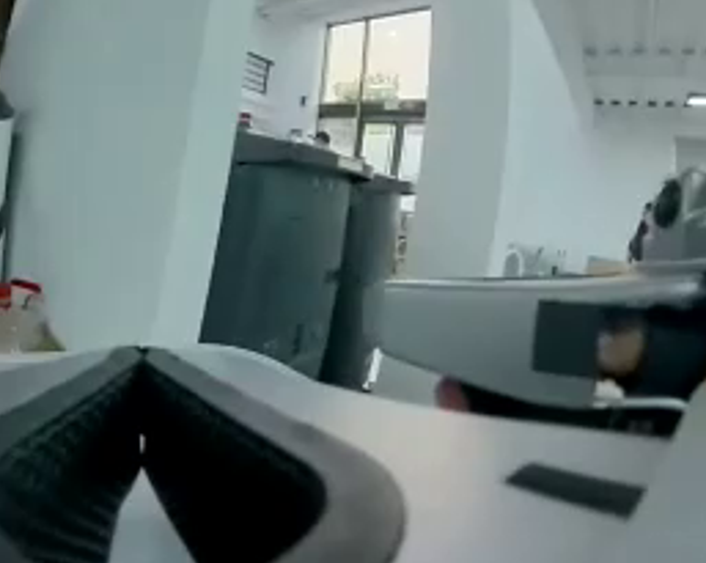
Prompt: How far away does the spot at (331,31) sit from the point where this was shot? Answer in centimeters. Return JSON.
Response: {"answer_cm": 696.9}

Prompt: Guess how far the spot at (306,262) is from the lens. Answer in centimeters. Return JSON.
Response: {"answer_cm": 109.5}

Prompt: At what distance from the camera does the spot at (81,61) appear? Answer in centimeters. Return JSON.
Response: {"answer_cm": 77.8}

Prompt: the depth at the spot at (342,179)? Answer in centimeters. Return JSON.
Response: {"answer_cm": 116.3}

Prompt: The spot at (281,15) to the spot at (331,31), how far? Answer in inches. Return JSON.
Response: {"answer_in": 45.8}

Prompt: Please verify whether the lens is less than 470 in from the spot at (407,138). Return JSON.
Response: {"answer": true}

